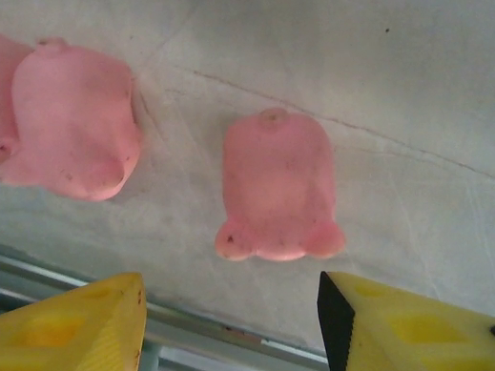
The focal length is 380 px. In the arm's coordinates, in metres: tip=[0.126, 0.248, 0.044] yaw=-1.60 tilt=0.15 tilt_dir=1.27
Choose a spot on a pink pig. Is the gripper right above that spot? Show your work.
Pink pig: pixel (279, 192)
Spot straight below the gripper: (235, 269)
Error right in the picture: about 0.010 m
Error up in the picture: about 0.021 m
Picture right, in the arm's axes = (cos(yaw), sin(yaw)) = (cos(-1.60), sin(-1.60)) = (-0.029, -1.000)
Picture up, in the arm's axes = (-sin(yaw), cos(yaw)) = (1.000, -0.029)
Move = error right * picture right + error up * picture up = 0.010 * (-0.029, -1.000) + 0.021 * (1.000, -0.029) = (0.021, -0.011) m
Target = tip + move = (0.126, 0.248) + (0.021, -0.011) = (0.147, 0.237) m
Distance to move = sqrt(0.021^2 + (-0.011)^2) = 0.024 m
Lined up (within 0.02 m)? 0.024 >= 0.02, so no
